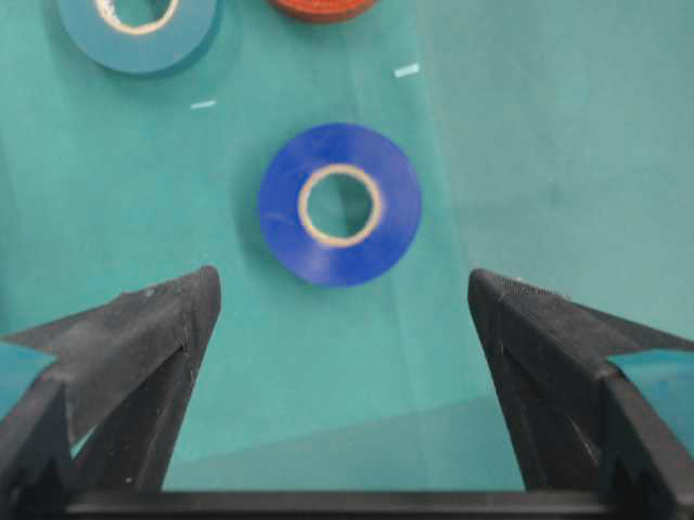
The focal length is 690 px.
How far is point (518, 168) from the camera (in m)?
0.346
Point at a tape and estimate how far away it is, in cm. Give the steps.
Pixel: (350, 151)
Opposite edges: (258, 205), (420, 205)
Size in the image = 420 - 258 = 162 px
Actual size ≈ 7.5 cm
Distance from the camera = focal length · actual size / size in the image = 690 · 7.5 / 162 = 31.9 cm
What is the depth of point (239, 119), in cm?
33.5
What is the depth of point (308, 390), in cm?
34.4
